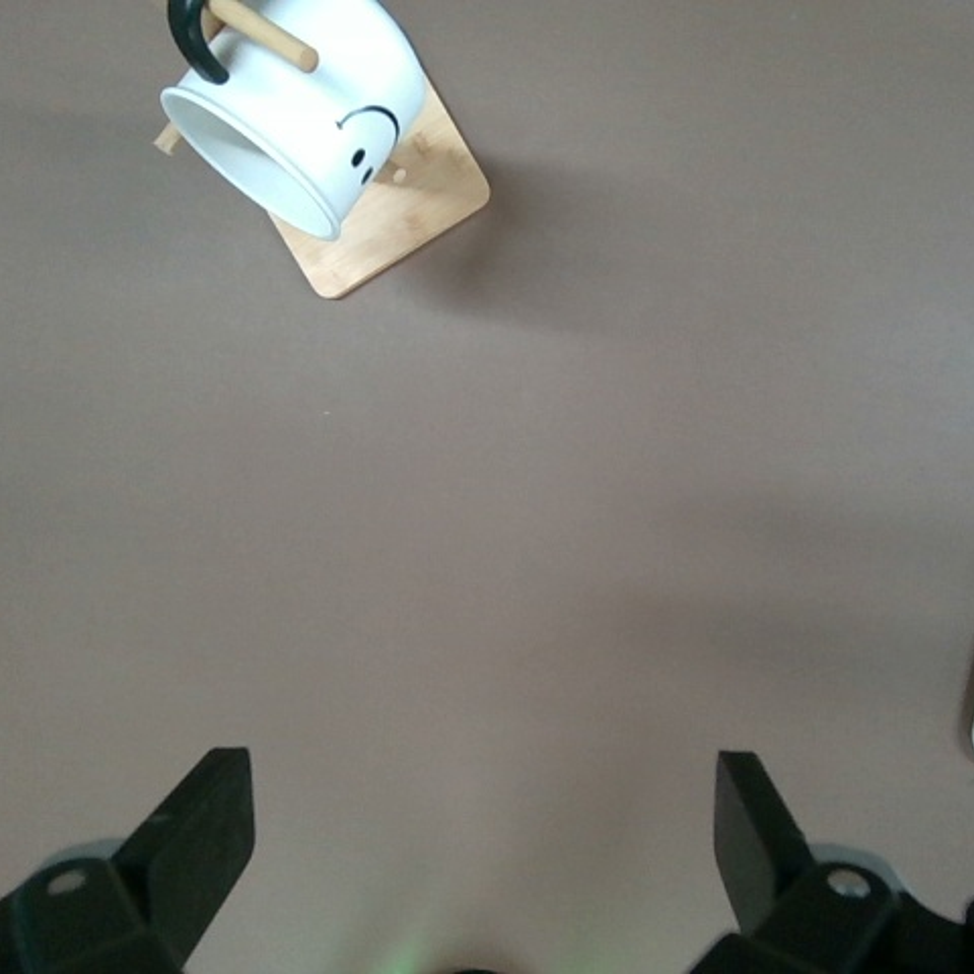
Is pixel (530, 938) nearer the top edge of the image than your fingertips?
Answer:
no
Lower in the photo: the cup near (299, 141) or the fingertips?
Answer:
the fingertips
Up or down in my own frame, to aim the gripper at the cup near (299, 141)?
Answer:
up
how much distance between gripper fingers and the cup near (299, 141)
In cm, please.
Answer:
approximately 28.9 centimetres
